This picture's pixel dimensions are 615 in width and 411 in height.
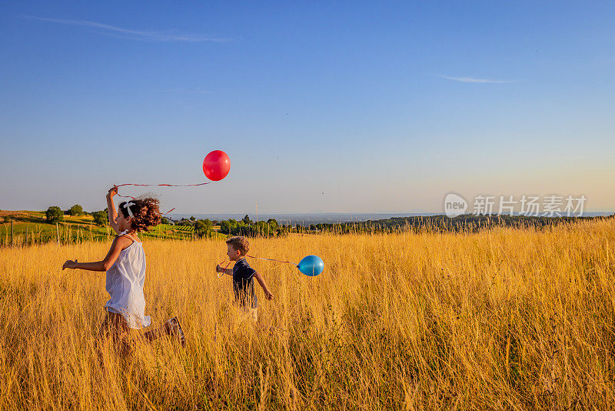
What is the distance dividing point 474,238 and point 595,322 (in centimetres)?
556

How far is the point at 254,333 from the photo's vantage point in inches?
141

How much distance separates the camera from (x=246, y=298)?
166 inches

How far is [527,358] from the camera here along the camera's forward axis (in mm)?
3168

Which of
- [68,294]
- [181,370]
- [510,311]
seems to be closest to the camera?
[181,370]

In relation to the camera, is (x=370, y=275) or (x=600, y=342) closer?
(x=600, y=342)

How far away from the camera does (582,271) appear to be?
17.5 feet

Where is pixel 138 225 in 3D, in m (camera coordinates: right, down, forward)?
(-1.63, 0.20, 3.61)

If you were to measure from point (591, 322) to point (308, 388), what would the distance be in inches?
116

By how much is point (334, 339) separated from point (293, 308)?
129 centimetres

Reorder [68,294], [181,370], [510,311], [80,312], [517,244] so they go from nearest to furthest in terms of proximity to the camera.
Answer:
[181,370], [510,311], [80,312], [68,294], [517,244]

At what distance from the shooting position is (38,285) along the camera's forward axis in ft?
22.1

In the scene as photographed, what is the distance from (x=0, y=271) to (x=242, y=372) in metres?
7.29

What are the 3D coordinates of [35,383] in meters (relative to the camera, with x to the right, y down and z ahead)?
(-2.19, 1.43, 3.01)

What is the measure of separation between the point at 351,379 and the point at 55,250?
10052 millimetres

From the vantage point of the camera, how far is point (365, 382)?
2.67 metres

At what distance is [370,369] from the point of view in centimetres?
293

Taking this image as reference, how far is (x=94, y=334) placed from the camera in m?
4.11

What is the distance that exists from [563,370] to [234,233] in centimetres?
1278

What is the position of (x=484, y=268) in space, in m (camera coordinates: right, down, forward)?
(2.66, 0.95, 5.61)

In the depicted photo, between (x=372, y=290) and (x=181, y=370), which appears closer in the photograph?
(x=181, y=370)

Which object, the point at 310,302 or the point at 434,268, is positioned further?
the point at 434,268

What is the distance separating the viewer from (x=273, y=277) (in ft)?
21.6
